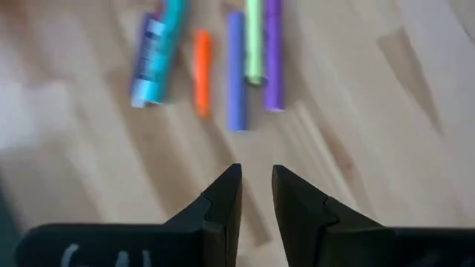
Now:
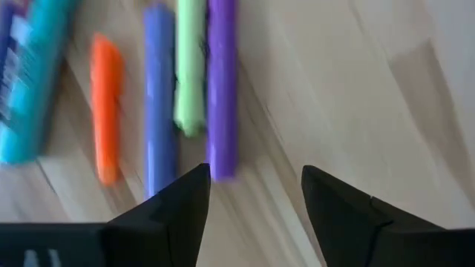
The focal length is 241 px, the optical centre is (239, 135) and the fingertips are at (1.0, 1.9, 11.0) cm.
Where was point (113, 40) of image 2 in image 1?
[208, 33]
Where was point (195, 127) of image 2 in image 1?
[258, 78]
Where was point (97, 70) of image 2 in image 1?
[198, 49]
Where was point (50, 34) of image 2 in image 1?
[177, 27]
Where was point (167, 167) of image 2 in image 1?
[241, 104]
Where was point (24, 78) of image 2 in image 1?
[161, 52]
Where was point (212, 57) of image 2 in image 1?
[268, 38]
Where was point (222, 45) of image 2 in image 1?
[274, 30]
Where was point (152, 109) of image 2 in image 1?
[232, 69]
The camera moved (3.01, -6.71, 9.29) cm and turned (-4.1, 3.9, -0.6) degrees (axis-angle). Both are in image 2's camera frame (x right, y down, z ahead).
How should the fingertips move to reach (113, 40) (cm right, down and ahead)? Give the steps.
In image 1: (208, 33)
Lens distortion: small
Corrected for the turn = (208, 33) rotated by (4.1, -3.9, 0.6) degrees = (191, 10)
Parallax in x = 191 - 113 = 78 px
Pixels from centre = 191 - 239 = -48 px
Depth = (focal length * move right - pixels from centre * move ahead) / parallax = (241 * 3.01 - (-48) * 9.29) / 78 = (725.41 - (-445.92)) / 78 = 1171.33 / 78 = 15.0 cm
Right of the camera = (x - centre x) * depth / focal length = (113 - 239) * 15.0 / 241 = -7.8 cm
Down from the camera = (y - centre y) * depth / focal length = (40 - 135) * 15.0 / 241 = -5.9 cm
Offset = (right, down, depth) - fingertips = (-7.8, -5.9, 15.0) - (1.0, 1.9, 11.0) = (-8.8, -7.8, 4.0) cm
Between the fingers? no
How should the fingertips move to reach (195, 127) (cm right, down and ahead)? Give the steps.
In image 1: (258, 78)
Lens distortion: small
Corrected for the turn = (258, 78) rotated by (4.1, -3.9, 0.6) degrees = (242, 60)
Parallax in y = 60 - 127 = -67 px
Pixels from centre = 60 - 135 = -75 px
Depth = (focal length * move down - pixels from centre * move ahead) / parallax = (241 * (-6.71) - (-75) * 9.29) / (-67) = (-1617.11 - (-696.75)) / (-67) = -920.36 / (-67) = 13.7 cm
Right of the camera = (x - centre x) * depth / focal length = (195 - 239) * 13.7 / 241 = -2.5 cm
Down from the camera = (y - centre y) * depth / focal length = (127 - 135) * 13.7 / 241 = -0.5 cm
Offset = (right, down, depth) - fingertips = (-2.5, -0.5, 13.7) - (1.0, 1.9, 11.0) = (-3.5, -2.4, 2.7) cm
Between the fingers? no
